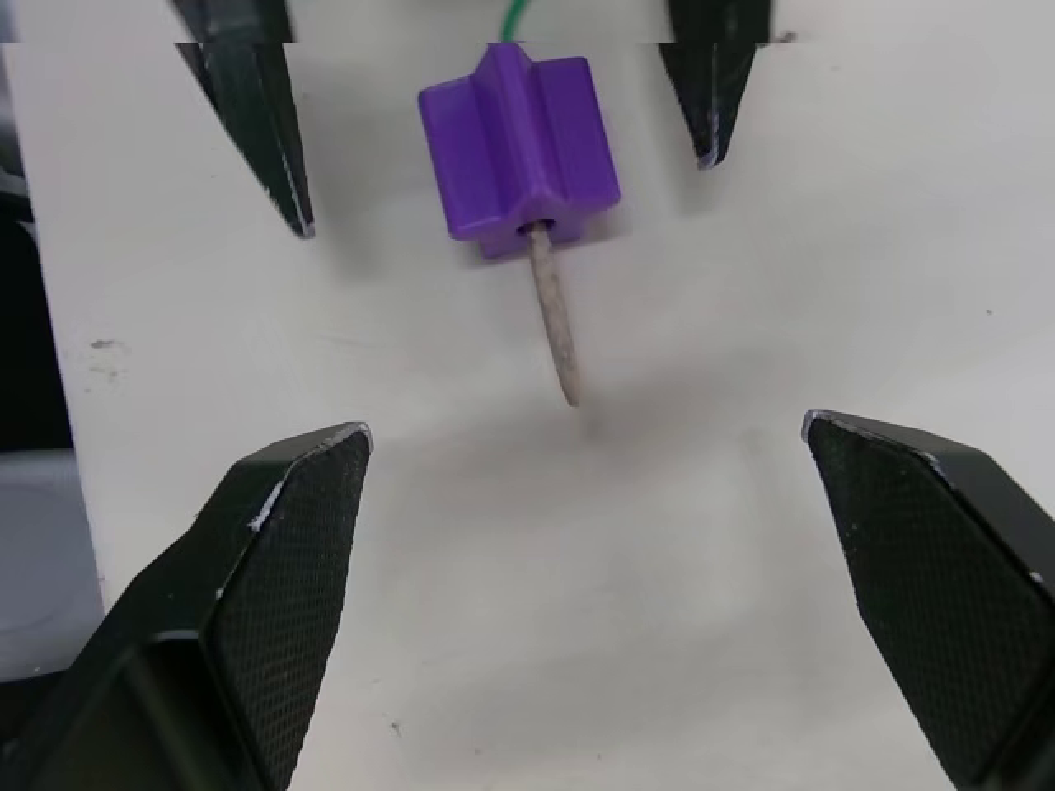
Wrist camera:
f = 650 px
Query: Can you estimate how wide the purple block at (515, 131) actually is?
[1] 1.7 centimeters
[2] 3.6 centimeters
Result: 2
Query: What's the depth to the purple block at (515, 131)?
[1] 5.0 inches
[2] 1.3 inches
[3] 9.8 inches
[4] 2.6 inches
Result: 1
